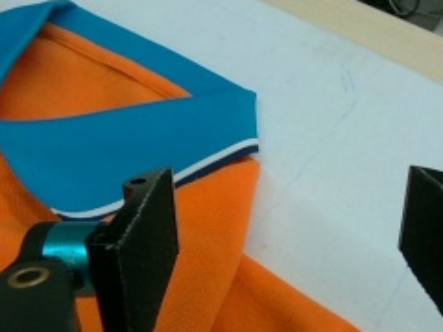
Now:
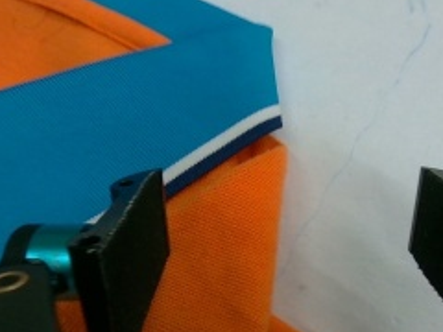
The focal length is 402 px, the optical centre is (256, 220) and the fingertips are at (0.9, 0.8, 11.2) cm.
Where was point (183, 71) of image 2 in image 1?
[198, 114]
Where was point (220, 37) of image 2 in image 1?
[223, 95]
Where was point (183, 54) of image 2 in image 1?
[198, 103]
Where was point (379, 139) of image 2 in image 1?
[319, 165]
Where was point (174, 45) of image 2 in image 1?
[193, 97]
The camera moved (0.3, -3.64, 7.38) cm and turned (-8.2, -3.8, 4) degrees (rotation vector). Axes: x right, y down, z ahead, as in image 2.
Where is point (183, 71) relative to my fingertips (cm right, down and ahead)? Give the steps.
Match in image 1: (198, 114)
Lens distortion: small
With the camera's turn undone = (198, 114) rotated by (8.2, 3.8, -4) degrees = (213, 54)
Disparity in x = 213 - 183 = 30 px
Pixels from centre = 213 - 256 = -43 px
Depth = (focal length * move right - pixels from centre * move ahead) / disparity = (402 * 0.3 - (-43) * 7.38) / 30 = (120.6 - (-317.34)) / 30 = 437.94 / 30 = 14.6 cm
Right of the camera = (x - centre x) * depth / focal length = (183 - 256) * 14.6 / 402 = -2.7 cm
Down from the camera = (y - centre y) * depth / focal length = (71 - 220) * 14.6 / 402 = -5.4 cm
From the fingertips = (right, down, depth) - fingertips = (-2.7, -5.4, 14.6) - (0.9, 0.8, 11.2) = (-3.6, -6.2, 3.4) cm
If I closed now, would that point be between the fingertips? no
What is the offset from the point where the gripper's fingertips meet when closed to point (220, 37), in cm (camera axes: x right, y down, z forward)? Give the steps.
Match in image 1: (223, 95)
Lens distortion: small
With the camera's turn undone = (223, 95) rotated by (8.2, 3.8, -4) degrees = (237, 31)
Disparity in x = 237 - 220 = 17 px
Pixels from centre = 237 - 256 = -19 px
Depth = (focal length * move right - pixels from centre * move ahead) / disparity = (402 * 0.3 - (-19) * 7.38) / 17 = (120.6 - (-140.22)) / 17 = 260.82 / 17 = 15.3 cm
Right of the camera = (x - centre x) * depth / focal length = (220 - 256) * 15.3 / 402 = -1.4 cm
Down from the camera = (y - centre y) * depth / focal length = (37 - 220) * 15.3 / 402 = -7.0 cm
From the fingertips = (right, down, depth) - fingertips = (-1.4, -7.0, 15.3) - (0.9, 0.8, 11.2) = (-2.3, -7.8, 4.1) cm
If I closed now, would that point be between the fingertips? no
